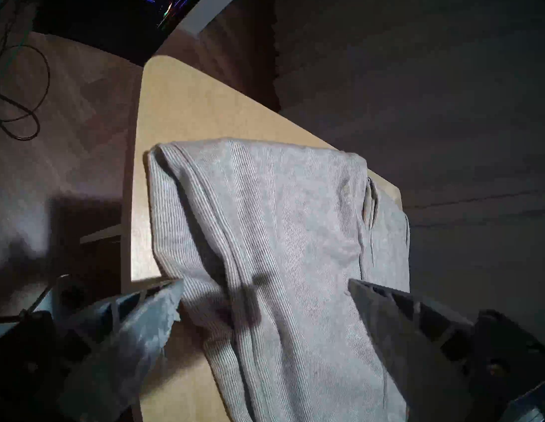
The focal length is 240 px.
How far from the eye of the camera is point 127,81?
0.838 meters

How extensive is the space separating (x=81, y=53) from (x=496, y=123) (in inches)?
61.41

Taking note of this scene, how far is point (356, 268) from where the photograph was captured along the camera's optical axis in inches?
11.00

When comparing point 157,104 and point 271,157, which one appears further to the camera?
point 271,157

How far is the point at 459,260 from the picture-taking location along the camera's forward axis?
86.5 cm

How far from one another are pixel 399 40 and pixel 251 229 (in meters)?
1.357

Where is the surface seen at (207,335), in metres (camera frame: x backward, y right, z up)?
(-0.134, -0.038, -0.072)

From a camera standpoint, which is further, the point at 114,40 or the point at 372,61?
the point at 372,61

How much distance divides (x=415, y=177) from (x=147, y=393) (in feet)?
3.721

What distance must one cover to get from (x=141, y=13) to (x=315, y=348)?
3.323ft

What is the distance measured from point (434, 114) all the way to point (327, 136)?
516 mm

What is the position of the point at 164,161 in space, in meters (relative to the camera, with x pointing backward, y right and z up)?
(-0.127, -0.058, 0.027)

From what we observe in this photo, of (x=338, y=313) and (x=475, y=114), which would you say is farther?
(x=475, y=114)

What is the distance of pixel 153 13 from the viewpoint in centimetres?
68.3

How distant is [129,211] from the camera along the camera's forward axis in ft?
0.396

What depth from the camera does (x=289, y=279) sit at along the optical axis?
0.609 ft

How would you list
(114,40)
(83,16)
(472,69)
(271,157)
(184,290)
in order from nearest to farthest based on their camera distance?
(184,290)
(271,157)
(83,16)
(114,40)
(472,69)

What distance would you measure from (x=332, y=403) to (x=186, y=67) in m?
0.310

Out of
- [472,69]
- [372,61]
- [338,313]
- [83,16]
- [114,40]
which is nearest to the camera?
[338,313]

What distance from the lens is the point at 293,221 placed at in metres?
0.207

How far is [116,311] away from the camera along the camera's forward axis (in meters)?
0.072

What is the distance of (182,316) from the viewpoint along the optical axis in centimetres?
13.1

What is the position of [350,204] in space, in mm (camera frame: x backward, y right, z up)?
(-273, 88, 8)
